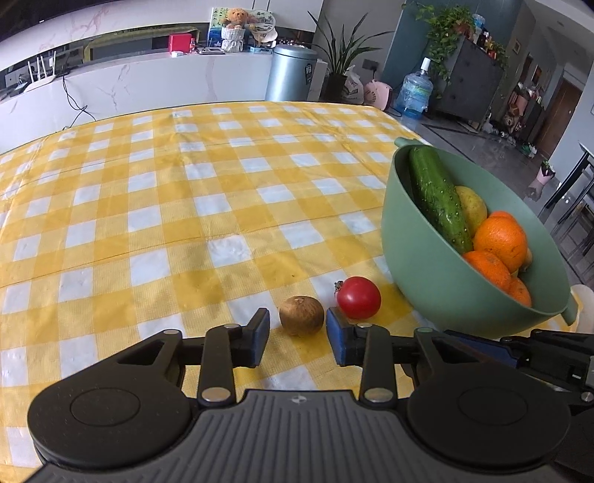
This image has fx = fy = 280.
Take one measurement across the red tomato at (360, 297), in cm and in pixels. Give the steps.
Physical size: about 3.2 cm
Opposite edges: (336, 303), (380, 293)
Size in pixels = sqrt((380 - 336)^2 + (303 - 293)^2) = 45 px
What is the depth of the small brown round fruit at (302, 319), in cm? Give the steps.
Physical size: about 2.5 cm
Opposite edges: (298, 296), (306, 335)
Size in pixels = sqrt((306 - 298)^2 + (335 - 296)^2) = 40 px
Depth = focal length * physical size / size in pixels = 280 * 2.5 / 40 = 17.5 cm
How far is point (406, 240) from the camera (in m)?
0.172
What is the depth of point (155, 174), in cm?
25.4
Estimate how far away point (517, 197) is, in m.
0.232
